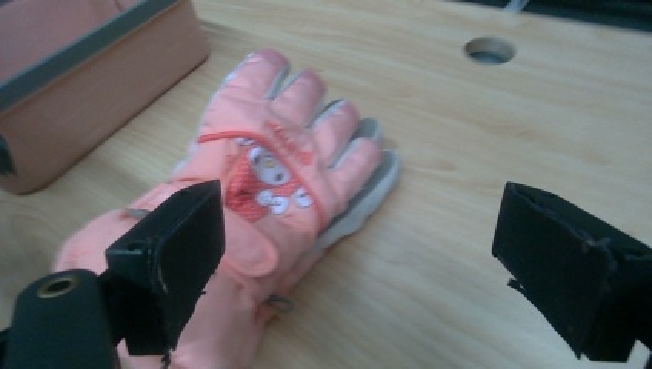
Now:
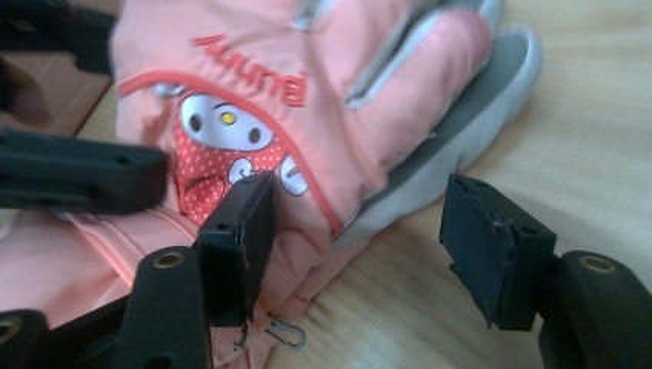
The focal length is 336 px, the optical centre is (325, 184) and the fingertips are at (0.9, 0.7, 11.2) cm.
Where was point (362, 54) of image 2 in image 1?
[333, 148]
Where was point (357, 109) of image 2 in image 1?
[333, 171]
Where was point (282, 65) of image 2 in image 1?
[301, 145]
